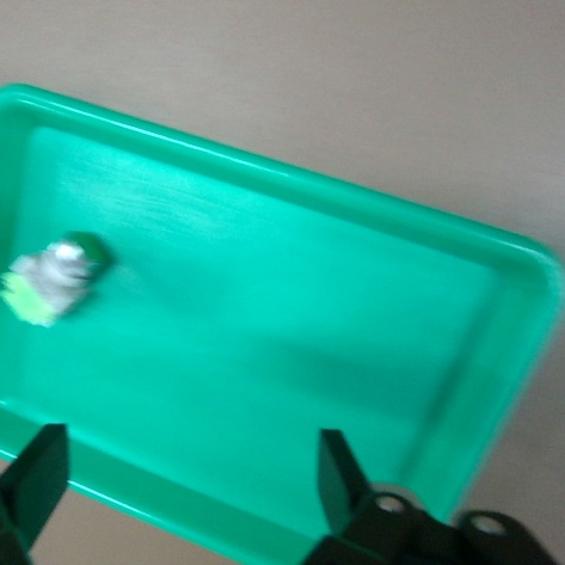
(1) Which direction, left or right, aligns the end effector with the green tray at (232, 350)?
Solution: Right.
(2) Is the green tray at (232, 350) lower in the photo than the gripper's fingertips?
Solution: No.
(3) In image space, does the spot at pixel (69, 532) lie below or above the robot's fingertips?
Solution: Below.
